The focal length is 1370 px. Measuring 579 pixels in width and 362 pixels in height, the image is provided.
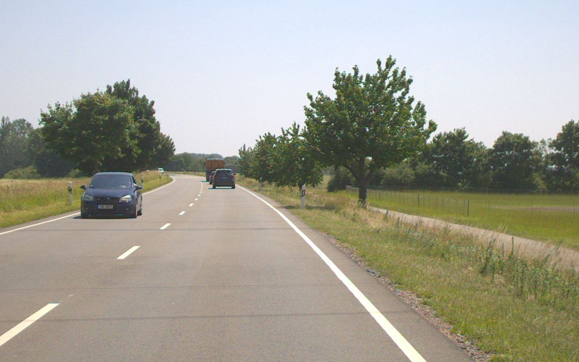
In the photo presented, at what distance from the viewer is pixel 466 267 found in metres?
22.4

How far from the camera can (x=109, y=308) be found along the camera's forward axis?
15.0 metres

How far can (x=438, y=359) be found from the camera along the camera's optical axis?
441 inches

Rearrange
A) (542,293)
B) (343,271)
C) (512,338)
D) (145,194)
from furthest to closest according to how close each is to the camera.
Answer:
(145,194), (343,271), (542,293), (512,338)

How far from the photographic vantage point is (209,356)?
1117 centimetres

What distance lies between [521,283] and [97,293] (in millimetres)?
6415

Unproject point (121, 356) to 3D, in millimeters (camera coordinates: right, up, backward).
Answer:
(-1376, -1425, -11180)

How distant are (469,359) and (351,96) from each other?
46.5 meters

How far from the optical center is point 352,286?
17.9m

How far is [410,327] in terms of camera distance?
1340 centimetres

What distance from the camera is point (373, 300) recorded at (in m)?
16.1

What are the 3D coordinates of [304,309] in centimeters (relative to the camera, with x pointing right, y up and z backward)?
(17, -142, -1520)

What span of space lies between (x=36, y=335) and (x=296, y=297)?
15.2ft

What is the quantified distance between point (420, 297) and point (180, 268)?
5265 millimetres

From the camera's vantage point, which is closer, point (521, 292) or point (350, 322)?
point (350, 322)

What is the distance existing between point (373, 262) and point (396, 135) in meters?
33.7

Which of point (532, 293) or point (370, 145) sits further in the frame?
point (370, 145)

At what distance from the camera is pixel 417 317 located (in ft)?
47.0

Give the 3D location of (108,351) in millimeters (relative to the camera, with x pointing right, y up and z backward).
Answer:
(-1511, -1409, -11422)

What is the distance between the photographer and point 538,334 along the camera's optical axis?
13.2 metres

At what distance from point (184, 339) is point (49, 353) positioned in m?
1.40

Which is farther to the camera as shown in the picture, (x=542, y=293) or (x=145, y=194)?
(x=145, y=194)

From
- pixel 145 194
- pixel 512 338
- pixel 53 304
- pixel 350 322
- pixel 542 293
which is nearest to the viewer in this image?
pixel 512 338
